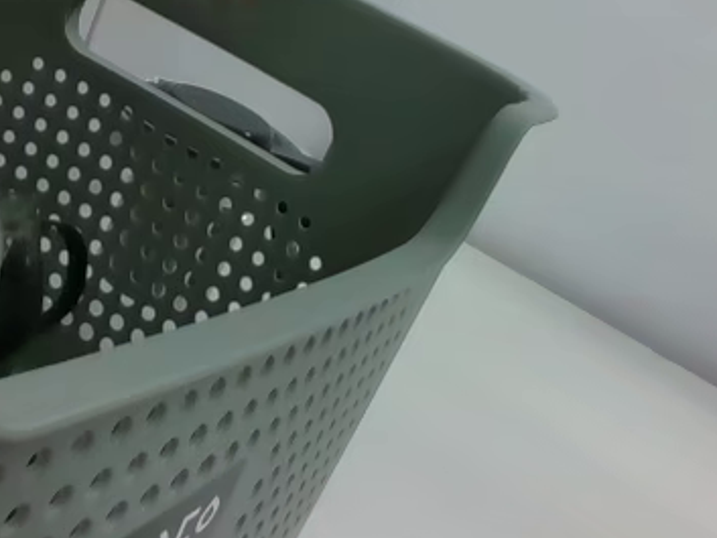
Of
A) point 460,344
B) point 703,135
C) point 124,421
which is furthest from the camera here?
point 703,135

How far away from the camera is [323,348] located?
27.6 centimetres

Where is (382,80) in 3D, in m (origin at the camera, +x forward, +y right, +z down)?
(0.397, 0.008, -0.061)

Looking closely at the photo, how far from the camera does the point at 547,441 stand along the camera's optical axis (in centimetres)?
66.2

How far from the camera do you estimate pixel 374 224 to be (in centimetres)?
40.0

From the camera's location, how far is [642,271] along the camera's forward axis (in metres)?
0.930

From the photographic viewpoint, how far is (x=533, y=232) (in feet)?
3.135

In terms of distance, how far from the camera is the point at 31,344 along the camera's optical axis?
1.512ft

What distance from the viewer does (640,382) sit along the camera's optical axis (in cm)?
82.5

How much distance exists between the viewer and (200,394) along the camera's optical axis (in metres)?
0.223

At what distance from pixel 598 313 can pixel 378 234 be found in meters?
0.576

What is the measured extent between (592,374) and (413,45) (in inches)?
17.42

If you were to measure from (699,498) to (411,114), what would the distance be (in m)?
0.377

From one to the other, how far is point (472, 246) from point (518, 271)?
0.041 m

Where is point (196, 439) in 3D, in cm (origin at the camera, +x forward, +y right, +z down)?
(23.4, -3.1, 3.2)

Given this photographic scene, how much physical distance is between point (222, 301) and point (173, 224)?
3.3cm

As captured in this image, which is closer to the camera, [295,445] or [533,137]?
[295,445]

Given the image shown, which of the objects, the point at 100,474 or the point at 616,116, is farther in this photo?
the point at 616,116

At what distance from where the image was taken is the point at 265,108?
0.863 m

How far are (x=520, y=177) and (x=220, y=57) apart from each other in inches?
11.20

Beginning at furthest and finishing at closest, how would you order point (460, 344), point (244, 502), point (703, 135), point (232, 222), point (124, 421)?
point (703, 135), point (460, 344), point (232, 222), point (244, 502), point (124, 421)

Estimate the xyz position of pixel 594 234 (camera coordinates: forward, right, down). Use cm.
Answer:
(93.9, 17.4, -2.6)
